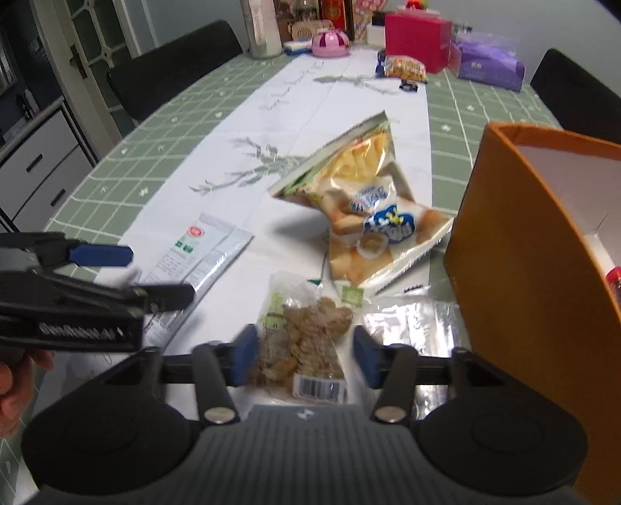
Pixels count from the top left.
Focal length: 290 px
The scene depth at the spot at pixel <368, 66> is 47.9 cm.
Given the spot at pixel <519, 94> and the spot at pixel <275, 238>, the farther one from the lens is the spot at pixel <519, 94>.
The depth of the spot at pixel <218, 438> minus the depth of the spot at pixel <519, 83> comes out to -33.6 cm.
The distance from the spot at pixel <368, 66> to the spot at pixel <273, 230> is 46.2 cm.
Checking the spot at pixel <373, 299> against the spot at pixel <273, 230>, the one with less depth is the spot at pixel <373, 299>.
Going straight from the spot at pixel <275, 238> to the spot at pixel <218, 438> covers 19.4 cm.
